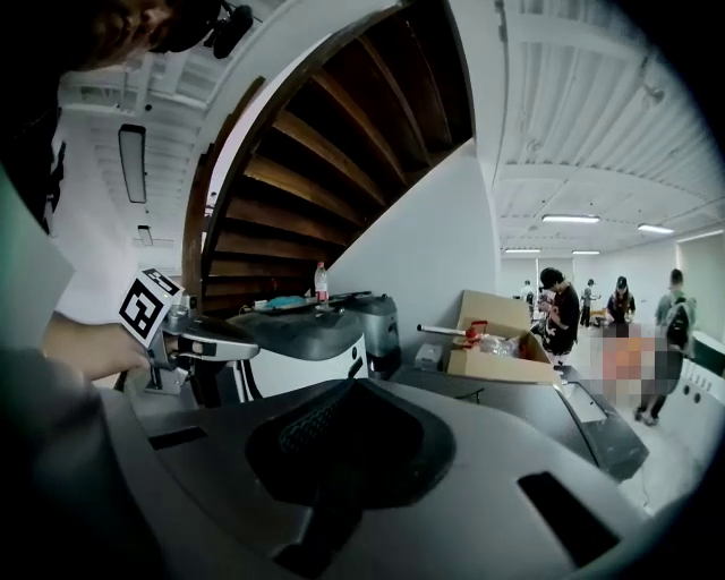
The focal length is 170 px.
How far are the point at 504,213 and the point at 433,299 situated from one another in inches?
118.35

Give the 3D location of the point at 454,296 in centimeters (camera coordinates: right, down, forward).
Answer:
(83.1, 2.6, 137.3)

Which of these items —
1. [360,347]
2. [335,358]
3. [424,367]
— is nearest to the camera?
[335,358]

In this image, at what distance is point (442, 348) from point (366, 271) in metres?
1.01

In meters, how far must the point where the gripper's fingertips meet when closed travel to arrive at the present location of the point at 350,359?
0.56

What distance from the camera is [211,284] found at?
1.21m

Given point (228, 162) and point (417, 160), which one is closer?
point (228, 162)

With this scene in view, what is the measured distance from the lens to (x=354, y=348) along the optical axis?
66.5 cm

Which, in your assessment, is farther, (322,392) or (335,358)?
(335,358)

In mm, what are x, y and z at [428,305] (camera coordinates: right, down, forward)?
(632, 110, 1489)

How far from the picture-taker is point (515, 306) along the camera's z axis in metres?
1.06

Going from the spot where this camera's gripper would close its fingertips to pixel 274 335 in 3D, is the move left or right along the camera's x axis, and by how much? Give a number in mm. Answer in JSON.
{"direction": "left", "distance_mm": 263}

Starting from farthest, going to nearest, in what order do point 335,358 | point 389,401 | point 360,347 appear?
point 360,347
point 335,358
point 389,401

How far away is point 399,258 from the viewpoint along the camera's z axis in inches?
61.62

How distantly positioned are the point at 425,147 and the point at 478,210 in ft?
2.23

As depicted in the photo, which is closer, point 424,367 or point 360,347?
point 360,347

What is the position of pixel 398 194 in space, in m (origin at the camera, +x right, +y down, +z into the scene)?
(0.361, -0.923, 1.437)

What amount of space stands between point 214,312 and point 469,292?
2.33 meters

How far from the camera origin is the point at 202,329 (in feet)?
0.59

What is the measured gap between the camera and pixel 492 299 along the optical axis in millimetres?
1171

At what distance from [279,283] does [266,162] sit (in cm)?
125.2

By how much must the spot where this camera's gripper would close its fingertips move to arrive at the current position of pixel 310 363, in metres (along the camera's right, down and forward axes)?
(-0.137, 0.155, 0.372)

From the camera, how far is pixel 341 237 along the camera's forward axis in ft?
5.50

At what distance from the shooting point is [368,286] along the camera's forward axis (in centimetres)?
174.2

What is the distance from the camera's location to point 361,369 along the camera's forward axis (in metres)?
0.71

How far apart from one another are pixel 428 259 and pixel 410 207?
51.4 centimetres

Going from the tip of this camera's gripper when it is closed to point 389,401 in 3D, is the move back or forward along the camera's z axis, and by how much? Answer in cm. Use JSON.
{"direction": "back", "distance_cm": 2.9}
